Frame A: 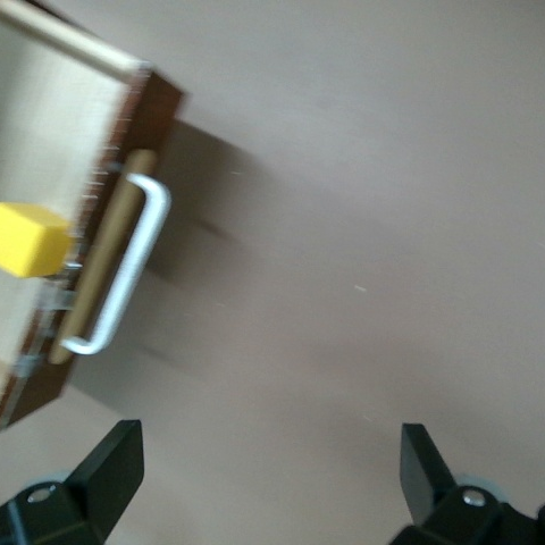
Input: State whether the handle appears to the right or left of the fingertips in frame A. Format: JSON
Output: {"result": "left"}
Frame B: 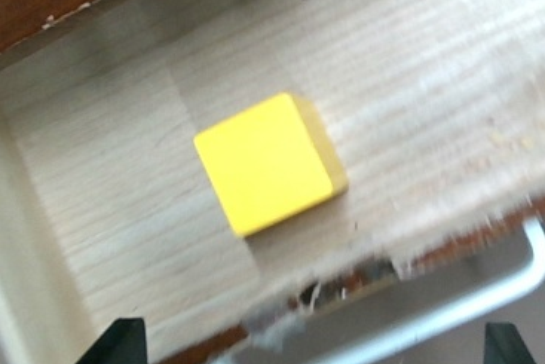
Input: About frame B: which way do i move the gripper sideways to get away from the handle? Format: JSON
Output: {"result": "left"}
